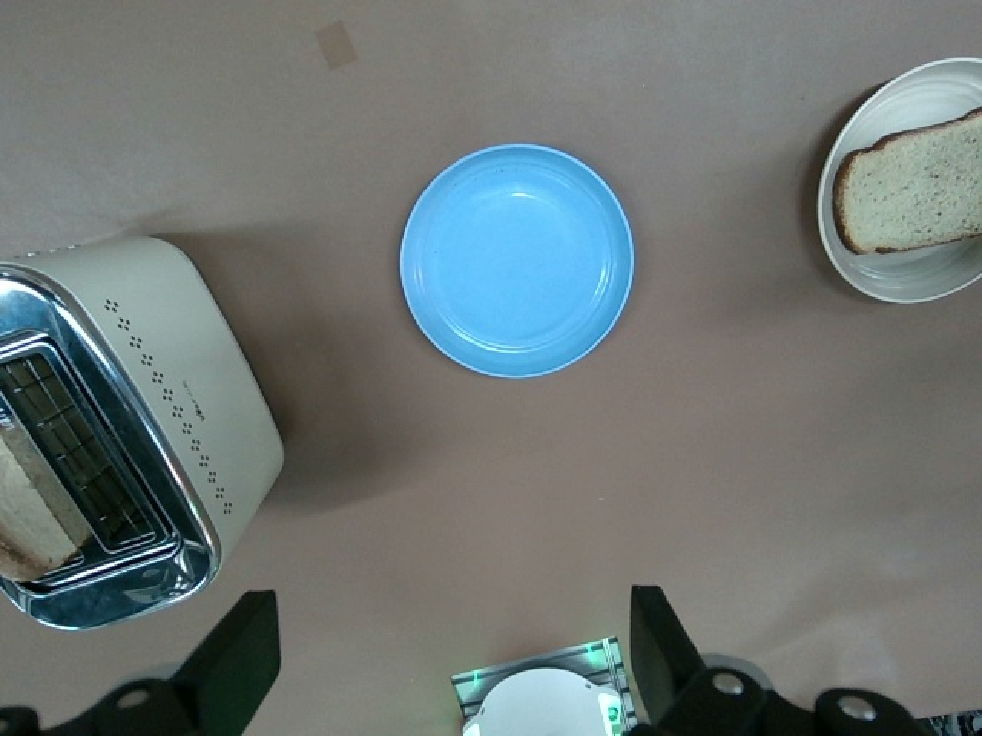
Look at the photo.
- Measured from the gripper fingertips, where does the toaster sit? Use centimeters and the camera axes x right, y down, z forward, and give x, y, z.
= (-21.6, -4.8, 20.1)
